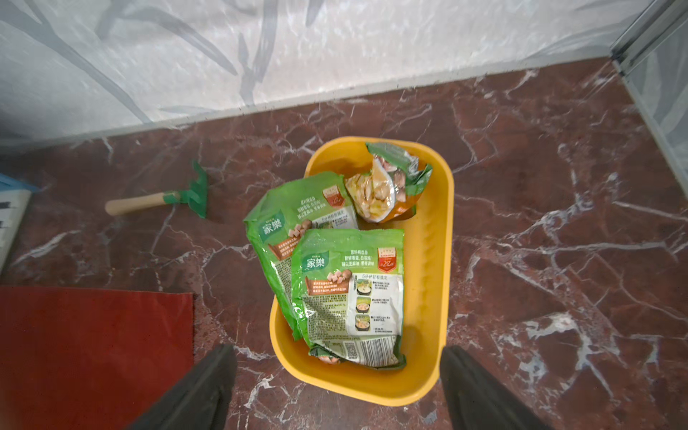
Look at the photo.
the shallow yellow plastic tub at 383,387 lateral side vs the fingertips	Right.
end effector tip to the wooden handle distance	42 centimetres.
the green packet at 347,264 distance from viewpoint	26 centimetres.
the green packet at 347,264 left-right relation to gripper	Right.
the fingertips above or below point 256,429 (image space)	Above.
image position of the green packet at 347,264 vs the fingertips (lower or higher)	Higher.
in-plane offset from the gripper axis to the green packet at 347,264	Right by 1 centimetre, down by 7 centimetres.
